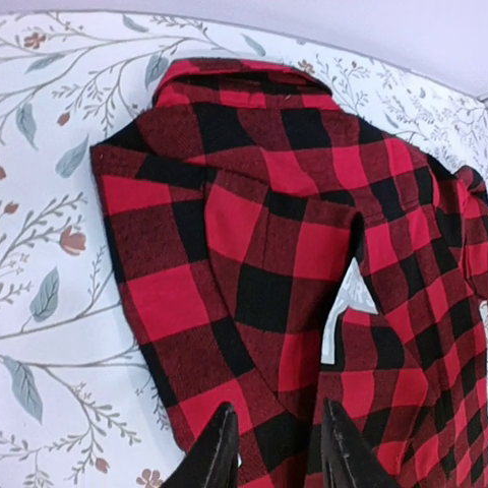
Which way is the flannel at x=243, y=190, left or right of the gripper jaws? The answer is left.
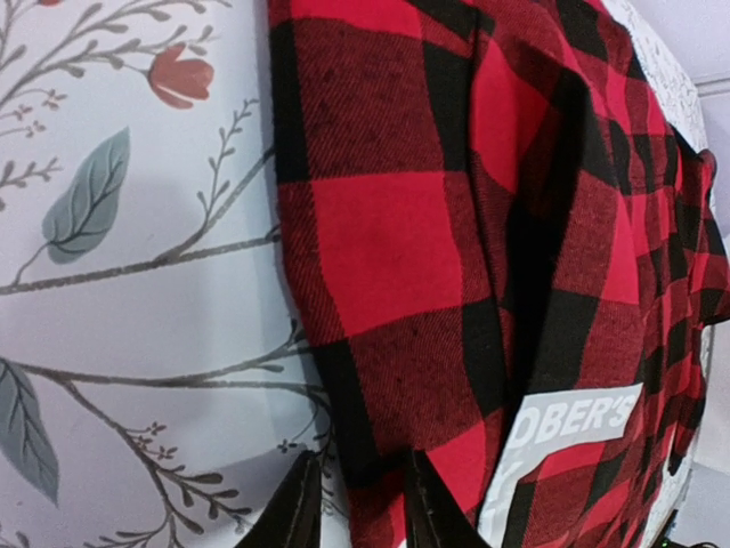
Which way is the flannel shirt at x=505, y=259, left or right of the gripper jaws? The answer is right.
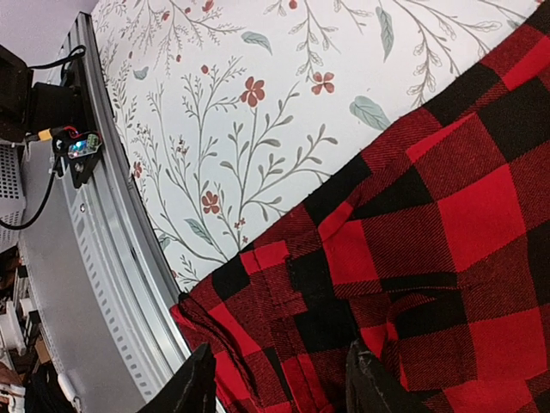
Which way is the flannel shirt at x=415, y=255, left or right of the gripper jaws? The answer is right.
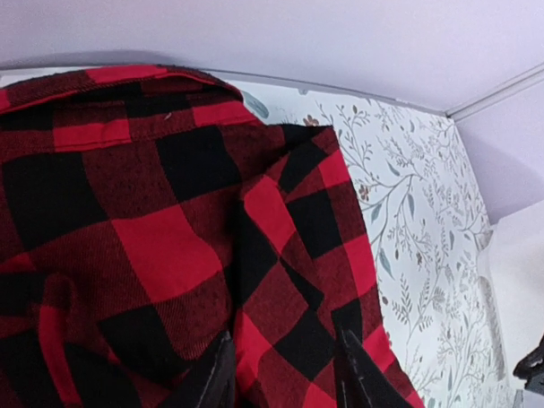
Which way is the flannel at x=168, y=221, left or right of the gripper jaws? The answer is left.
